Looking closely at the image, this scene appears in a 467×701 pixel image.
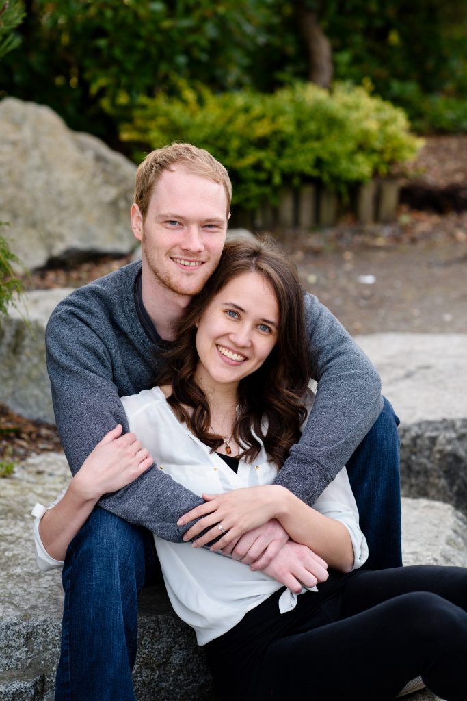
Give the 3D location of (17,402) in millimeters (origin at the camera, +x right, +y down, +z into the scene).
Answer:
(-1019, 243, 3941)

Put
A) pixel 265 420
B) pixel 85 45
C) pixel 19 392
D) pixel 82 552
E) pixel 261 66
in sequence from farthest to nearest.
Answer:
pixel 261 66, pixel 85 45, pixel 19 392, pixel 265 420, pixel 82 552

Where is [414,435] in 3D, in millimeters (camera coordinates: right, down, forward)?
(725, 342, 3355)

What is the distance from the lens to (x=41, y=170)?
5.73 m

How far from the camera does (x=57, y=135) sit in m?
5.96

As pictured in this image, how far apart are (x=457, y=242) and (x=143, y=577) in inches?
242

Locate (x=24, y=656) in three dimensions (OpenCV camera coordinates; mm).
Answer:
(-572, 837, 2287)

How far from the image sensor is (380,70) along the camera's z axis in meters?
10.7

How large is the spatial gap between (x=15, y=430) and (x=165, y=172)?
174 centimetres

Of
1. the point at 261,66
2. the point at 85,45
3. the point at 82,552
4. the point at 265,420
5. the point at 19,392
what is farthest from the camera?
the point at 261,66

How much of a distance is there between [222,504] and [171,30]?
17.8 feet

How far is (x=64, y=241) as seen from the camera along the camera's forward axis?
18.2 feet

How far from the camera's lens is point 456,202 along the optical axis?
8.34m

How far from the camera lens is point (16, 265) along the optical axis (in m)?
5.18

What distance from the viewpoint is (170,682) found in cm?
242

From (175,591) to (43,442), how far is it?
1.70 metres

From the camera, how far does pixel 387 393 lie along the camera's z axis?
11.9 ft

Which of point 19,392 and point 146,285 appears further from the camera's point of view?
point 19,392

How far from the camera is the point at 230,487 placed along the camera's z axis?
7.24ft

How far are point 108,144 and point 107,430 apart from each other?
619cm

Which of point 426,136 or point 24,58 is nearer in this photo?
point 24,58

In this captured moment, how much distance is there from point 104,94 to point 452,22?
18.1ft

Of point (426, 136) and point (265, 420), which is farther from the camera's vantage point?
point (426, 136)
